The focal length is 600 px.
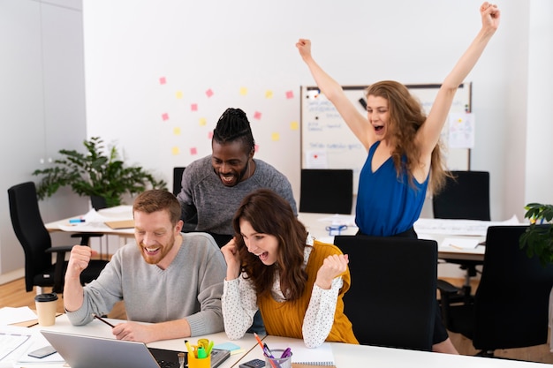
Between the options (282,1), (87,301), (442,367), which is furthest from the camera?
(282,1)

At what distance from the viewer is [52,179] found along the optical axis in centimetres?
596

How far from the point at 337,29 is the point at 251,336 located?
3.94 metres

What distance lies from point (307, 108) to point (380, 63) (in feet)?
2.48

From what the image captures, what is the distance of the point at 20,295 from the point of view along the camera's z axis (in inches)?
200

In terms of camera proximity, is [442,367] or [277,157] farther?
[277,157]

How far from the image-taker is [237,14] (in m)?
5.68

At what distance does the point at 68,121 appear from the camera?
20.7ft

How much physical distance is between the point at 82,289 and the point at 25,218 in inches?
74.9

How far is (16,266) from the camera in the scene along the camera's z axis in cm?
562

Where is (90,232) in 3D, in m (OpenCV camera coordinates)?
(-1.29, 0.34, 4.13)

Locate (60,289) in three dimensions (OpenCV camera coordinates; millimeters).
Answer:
(-1367, 671, 3775)

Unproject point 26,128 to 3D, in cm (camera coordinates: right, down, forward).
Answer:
(-241, -53, 573)

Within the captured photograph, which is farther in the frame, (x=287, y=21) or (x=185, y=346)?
(x=287, y=21)

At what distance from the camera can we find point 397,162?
8.43ft

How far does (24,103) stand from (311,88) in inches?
108

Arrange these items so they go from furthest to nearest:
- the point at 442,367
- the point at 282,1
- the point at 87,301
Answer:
the point at 282,1 > the point at 87,301 > the point at 442,367

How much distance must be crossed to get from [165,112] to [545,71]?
11.4ft

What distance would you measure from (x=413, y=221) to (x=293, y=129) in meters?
3.04

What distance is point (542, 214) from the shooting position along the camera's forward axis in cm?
257

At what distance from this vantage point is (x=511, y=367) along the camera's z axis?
5.65 feet

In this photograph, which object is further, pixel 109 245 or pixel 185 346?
pixel 109 245

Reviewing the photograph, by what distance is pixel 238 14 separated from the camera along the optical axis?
5.67 metres
